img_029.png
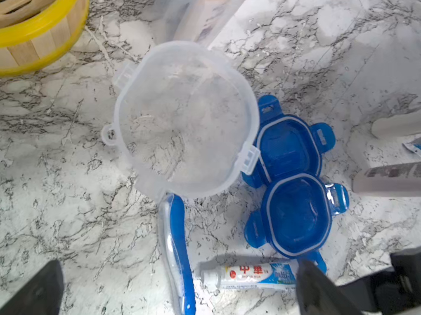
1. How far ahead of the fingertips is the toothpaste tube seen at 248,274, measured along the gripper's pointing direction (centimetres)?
11.3 centimetres.
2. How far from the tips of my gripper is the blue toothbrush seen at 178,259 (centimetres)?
15.7 centimetres.
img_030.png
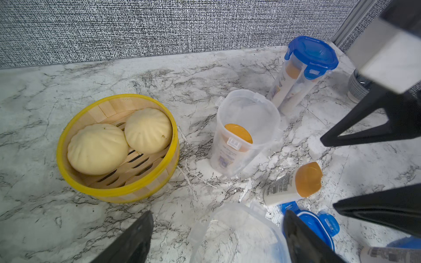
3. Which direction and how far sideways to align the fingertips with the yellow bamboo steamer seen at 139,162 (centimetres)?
Left by 12.4 centimetres.
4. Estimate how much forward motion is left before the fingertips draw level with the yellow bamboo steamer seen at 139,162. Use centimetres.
13.1 centimetres.
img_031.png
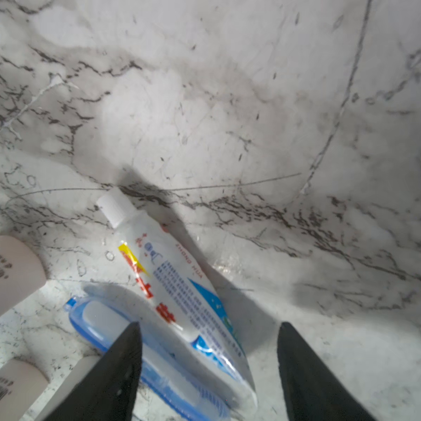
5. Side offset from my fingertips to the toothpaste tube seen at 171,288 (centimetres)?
Left by 1.7 centimetres.
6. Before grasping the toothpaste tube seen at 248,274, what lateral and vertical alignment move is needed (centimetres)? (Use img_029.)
Right by 7.3 centimetres, down by 16.2 centimetres.
